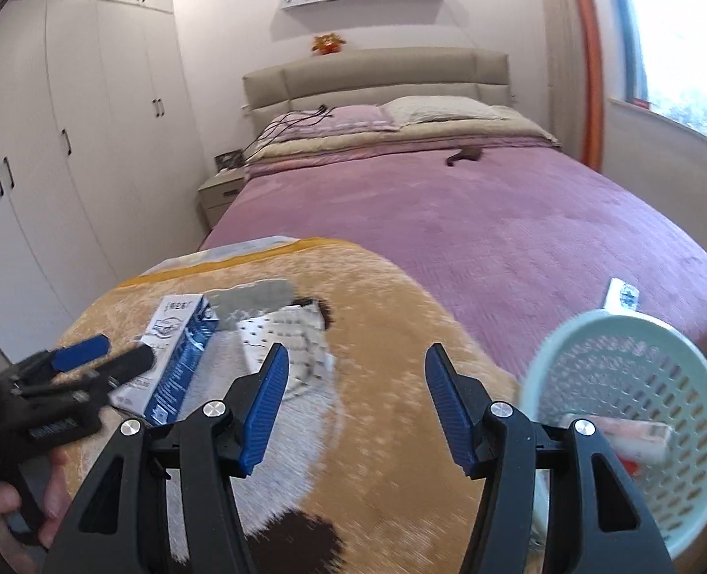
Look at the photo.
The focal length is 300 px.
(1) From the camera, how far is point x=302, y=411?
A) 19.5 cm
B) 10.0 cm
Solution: A)
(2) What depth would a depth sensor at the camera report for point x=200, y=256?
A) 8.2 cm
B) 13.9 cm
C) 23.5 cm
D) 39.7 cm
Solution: D)
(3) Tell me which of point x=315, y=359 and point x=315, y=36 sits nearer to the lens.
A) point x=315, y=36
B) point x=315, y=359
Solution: B)
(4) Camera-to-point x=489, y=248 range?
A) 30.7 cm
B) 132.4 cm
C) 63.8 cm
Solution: C)
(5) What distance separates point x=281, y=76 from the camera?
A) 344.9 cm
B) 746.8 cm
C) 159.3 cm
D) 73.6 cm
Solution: C)
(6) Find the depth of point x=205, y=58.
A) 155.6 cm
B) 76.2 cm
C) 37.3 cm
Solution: A)
